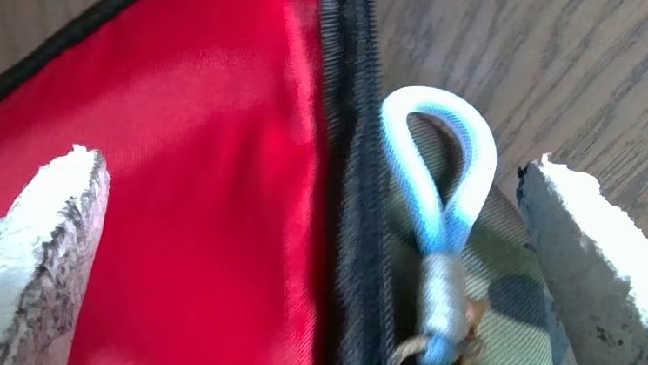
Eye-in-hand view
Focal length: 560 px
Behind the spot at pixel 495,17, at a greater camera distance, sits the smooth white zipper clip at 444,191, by 1.3 inches.
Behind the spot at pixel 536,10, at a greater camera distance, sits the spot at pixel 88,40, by 1.7 inches.
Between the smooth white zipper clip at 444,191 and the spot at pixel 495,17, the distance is 2.5 inches.
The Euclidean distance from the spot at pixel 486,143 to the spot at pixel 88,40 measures 6.2 inches.
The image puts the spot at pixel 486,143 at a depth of 8.0 inches.
